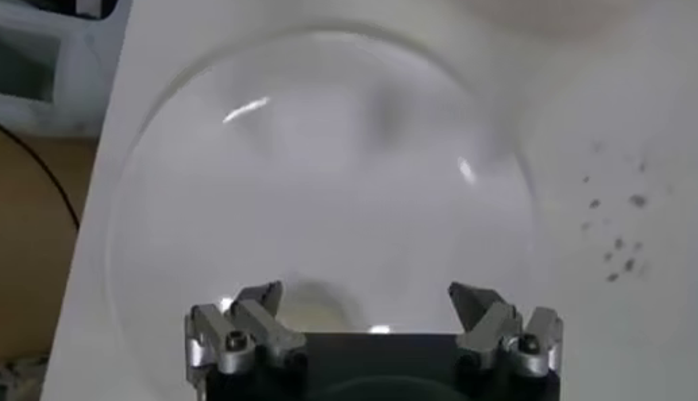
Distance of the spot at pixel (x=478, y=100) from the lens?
36.9 centimetres
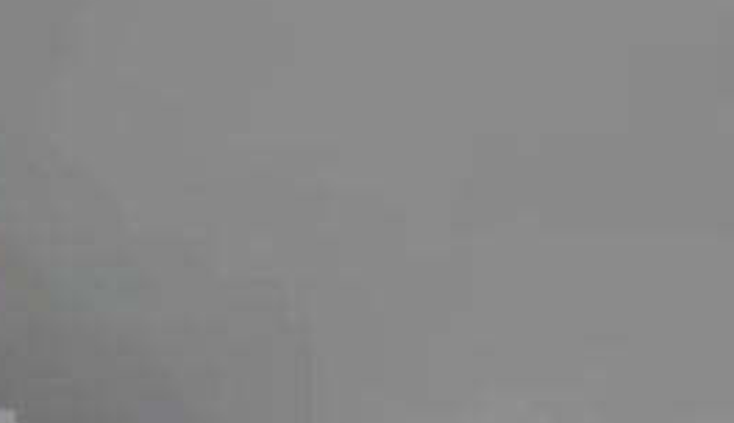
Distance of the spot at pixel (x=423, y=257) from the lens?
70.3 centimetres
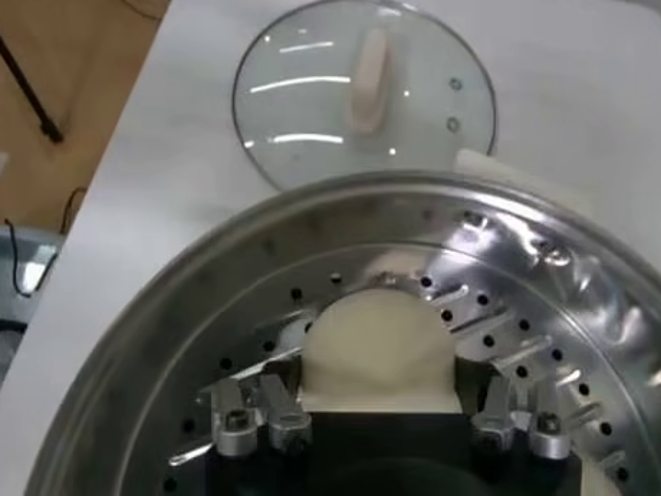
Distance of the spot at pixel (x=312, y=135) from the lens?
48.8 centimetres
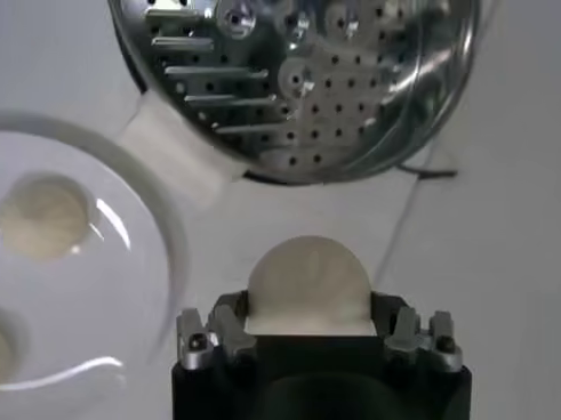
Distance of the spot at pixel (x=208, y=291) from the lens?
49.3 centimetres
